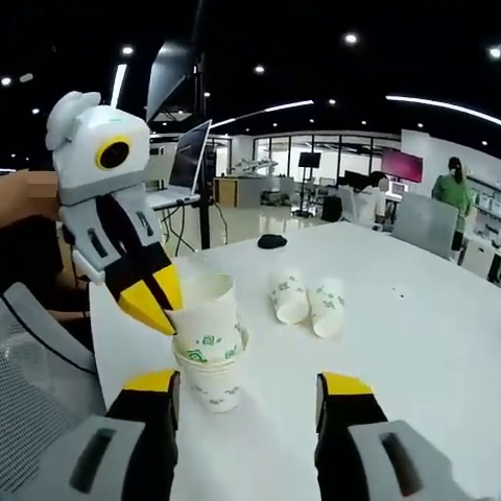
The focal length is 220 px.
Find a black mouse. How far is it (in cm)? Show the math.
Position in the image: (270, 242)
Edge pixels: (258, 241), (286, 241)
Apparent span = 286 − 258 = 28 px
True span ≈ 9.2 cm
Depth = focal length × true span / apparent span = 220 × 9.2 / 28 = 72.3 cm
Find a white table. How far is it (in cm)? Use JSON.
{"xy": [412, 355], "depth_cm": 27.1}
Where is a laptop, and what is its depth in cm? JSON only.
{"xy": [184, 159], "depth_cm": 70.5}
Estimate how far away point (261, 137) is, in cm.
531.0
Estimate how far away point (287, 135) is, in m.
4.979
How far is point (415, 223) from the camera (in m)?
1.141
